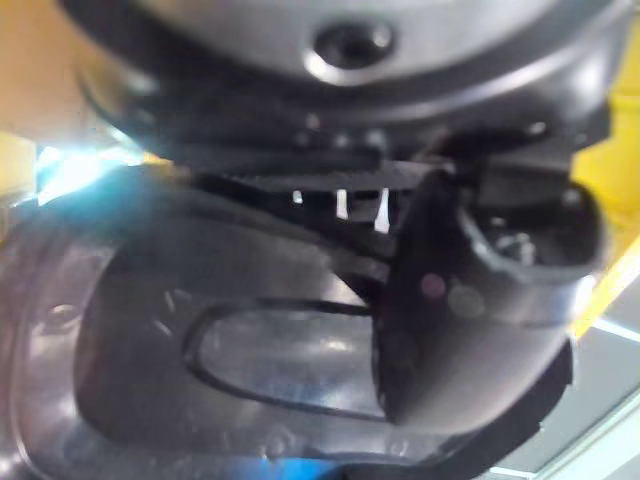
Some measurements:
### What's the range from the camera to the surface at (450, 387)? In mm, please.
61 mm

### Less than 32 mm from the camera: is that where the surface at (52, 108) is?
No

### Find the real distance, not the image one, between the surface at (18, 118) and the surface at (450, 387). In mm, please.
123 mm

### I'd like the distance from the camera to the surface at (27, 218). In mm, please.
86 mm

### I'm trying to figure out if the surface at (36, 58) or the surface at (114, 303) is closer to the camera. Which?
The surface at (36, 58)

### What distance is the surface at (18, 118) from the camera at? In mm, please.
75 mm

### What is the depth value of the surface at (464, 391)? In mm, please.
61 mm

